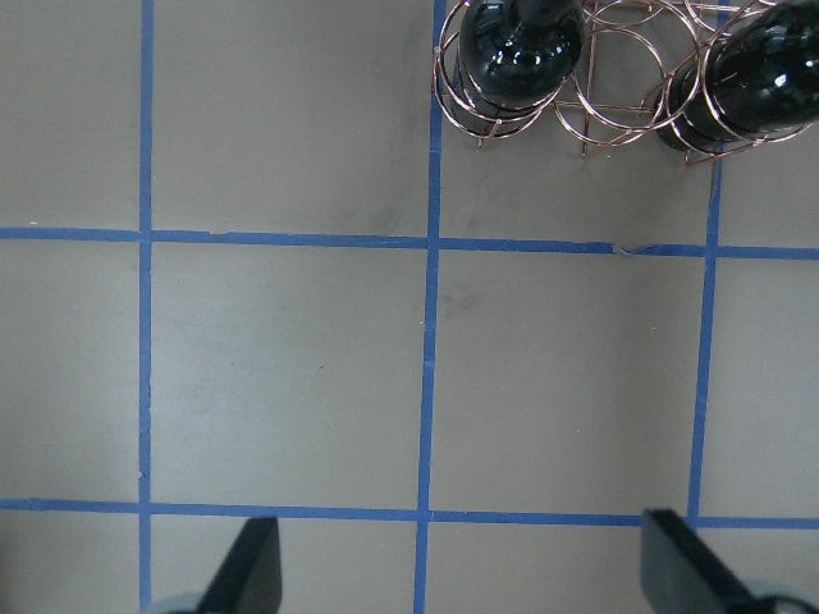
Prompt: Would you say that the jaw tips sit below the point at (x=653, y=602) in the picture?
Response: no

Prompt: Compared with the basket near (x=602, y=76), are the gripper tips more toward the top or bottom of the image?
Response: bottom

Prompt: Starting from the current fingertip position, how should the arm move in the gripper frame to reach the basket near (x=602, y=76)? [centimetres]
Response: 14.4 cm right, then 21.8 cm up, then 35.1 cm forward

